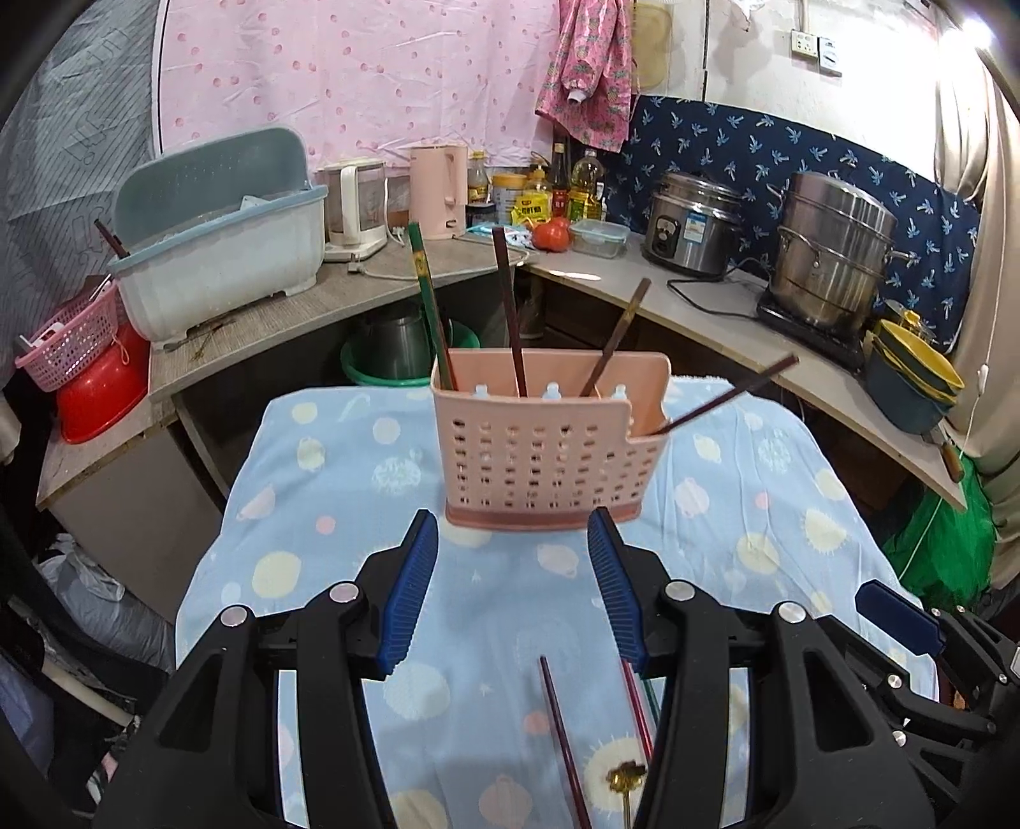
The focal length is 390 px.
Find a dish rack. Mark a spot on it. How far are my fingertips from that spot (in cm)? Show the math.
Where the fingertips would meet: at (510, 516), depth: about 13.1 cm
Dish rack: at (533, 462), depth: about 29.6 cm
Forward = object depth - fingertip depth = 29.6 - 13.1 = 16.5 cm
Right of the fingertips: about 1.7 cm
Down from the fingertips: about 0.2 cm
Straight-line distance = sqrt(forward^2 + right^2 + down^2) = sqrt(16.5^2 + 1.7^2 + 0.2^2) = 16.6 cm
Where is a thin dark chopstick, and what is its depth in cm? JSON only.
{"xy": [752, 384], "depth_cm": 22.2}
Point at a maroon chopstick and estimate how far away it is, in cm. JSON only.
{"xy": [547, 678], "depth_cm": 24.0}
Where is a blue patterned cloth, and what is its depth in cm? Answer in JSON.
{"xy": [745, 150], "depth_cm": 80.2}
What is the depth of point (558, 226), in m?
0.92
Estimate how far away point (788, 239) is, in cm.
61.5
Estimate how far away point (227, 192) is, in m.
0.54
